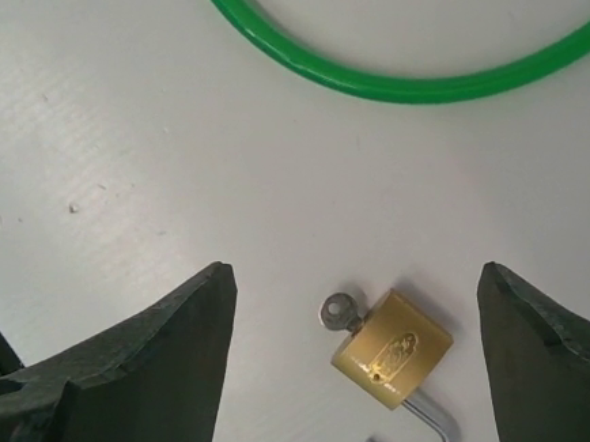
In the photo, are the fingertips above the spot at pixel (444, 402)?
Yes.
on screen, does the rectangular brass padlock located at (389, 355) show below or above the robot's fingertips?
In the photo, the rectangular brass padlock located at (389, 355) is below the robot's fingertips.
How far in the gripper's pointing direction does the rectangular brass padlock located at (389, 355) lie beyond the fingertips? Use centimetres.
That'd be 4.0 centimetres.
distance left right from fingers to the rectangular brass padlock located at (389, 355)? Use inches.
Roughly 0.6 inches to the right for the rectangular brass padlock located at (389, 355).
